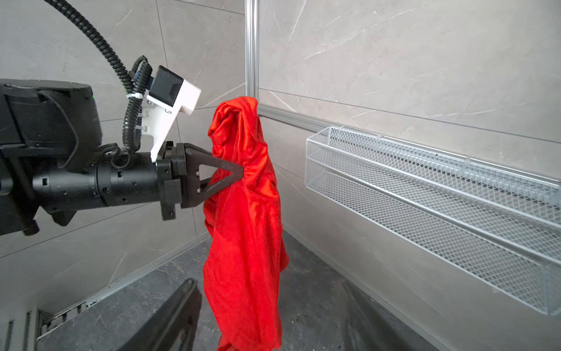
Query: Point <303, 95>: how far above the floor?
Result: 48 centimeters
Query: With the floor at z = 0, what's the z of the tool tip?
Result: 47 centimeters
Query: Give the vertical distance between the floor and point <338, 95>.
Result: 49 centimeters
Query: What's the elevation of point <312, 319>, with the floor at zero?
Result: 0 centimeters
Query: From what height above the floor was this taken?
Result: 56 centimeters
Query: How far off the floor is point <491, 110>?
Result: 50 centimeters
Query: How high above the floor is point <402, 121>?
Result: 46 centimeters
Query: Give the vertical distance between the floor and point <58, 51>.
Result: 57 centimeters
